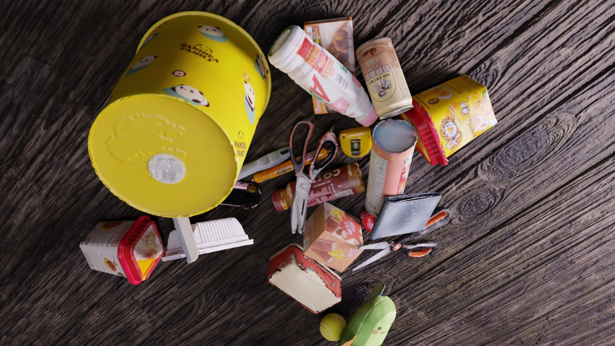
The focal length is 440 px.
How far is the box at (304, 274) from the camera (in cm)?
97.5
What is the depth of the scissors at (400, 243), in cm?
88.9
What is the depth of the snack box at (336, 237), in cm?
88.6
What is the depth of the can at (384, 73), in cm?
68.4
